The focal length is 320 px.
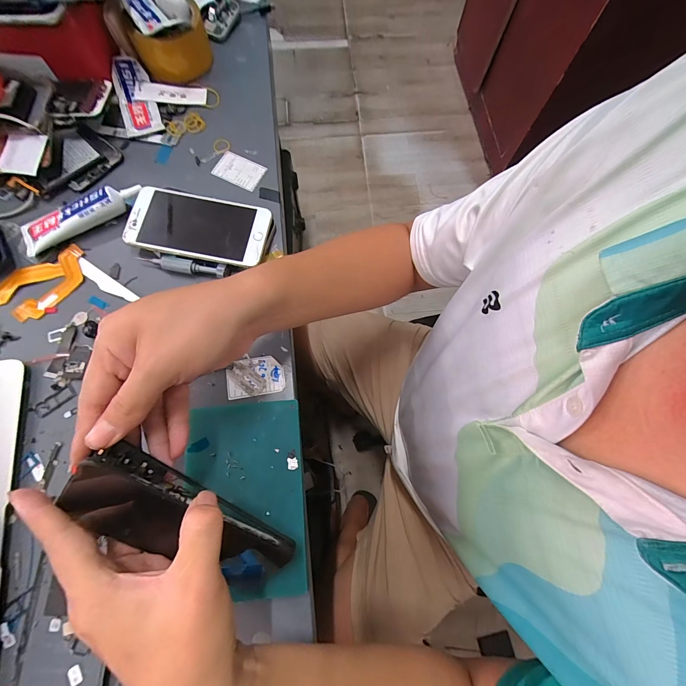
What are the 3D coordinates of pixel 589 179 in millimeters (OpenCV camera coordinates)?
(160, -106, 205)

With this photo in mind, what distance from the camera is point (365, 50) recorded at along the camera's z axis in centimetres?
164.9

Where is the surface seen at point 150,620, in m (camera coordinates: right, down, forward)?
(-0.106, 0.154, 0.175)

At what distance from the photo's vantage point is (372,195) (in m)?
1.294

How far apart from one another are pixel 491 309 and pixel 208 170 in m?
0.381

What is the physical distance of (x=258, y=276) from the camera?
0.809 ft

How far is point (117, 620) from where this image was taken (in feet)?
0.576

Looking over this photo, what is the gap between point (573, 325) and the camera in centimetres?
20.5

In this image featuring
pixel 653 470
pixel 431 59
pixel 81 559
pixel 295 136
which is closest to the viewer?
pixel 653 470

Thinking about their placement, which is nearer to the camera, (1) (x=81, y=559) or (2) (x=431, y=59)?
(1) (x=81, y=559)

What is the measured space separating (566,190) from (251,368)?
311 mm

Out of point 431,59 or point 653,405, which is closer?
point 653,405

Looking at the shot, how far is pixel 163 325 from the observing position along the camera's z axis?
20.2 cm

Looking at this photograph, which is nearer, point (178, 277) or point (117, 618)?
point (117, 618)

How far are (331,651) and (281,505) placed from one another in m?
0.113

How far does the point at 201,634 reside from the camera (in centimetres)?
17.4

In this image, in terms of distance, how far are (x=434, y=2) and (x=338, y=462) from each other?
2312 millimetres

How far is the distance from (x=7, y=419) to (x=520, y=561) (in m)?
0.474

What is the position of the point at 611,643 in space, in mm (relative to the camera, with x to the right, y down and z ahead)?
(153, 171, 180)

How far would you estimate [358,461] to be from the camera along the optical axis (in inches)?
39.46

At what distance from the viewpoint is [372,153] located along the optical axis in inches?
53.63

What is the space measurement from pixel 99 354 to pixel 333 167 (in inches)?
53.51

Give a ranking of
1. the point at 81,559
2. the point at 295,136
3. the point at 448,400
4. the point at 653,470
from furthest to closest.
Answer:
the point at 295,136
the point at 448,400
the point at 81,559
the point at 653,470
